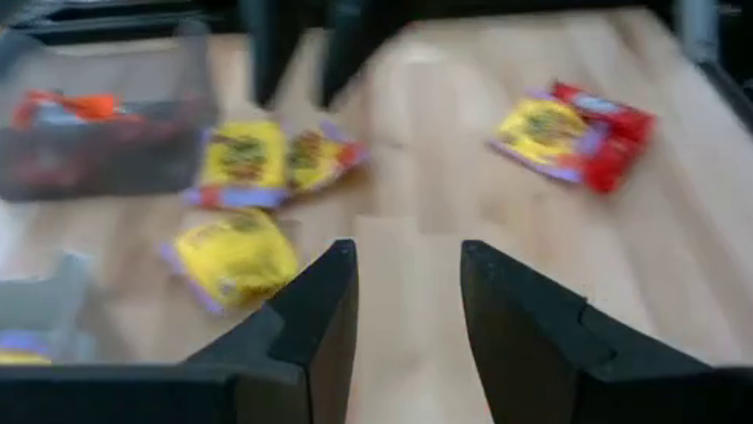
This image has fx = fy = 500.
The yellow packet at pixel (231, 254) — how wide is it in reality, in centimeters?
7.0cm
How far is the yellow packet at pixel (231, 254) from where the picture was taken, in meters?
0.333m
